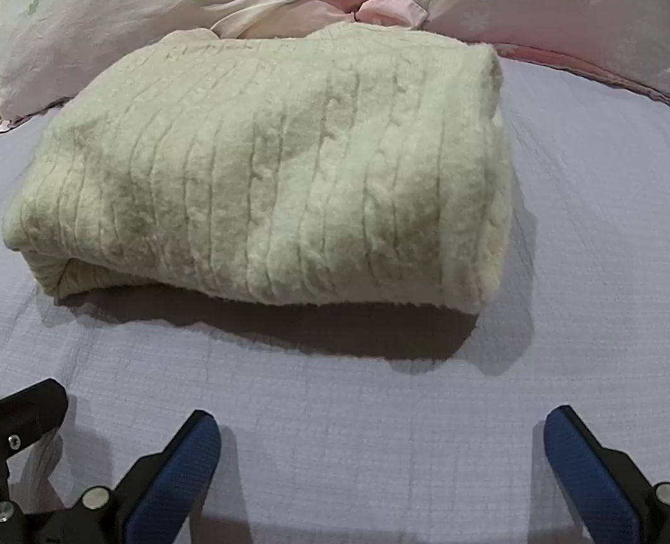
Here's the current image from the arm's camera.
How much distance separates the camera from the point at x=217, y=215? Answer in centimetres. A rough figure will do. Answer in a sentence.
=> The point at x=217, y=215 sits about 11 cm away.
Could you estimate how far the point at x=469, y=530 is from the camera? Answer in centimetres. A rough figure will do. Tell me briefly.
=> Close to 8 cm.
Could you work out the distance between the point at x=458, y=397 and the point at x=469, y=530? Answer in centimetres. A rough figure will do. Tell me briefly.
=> Around 4 cm.
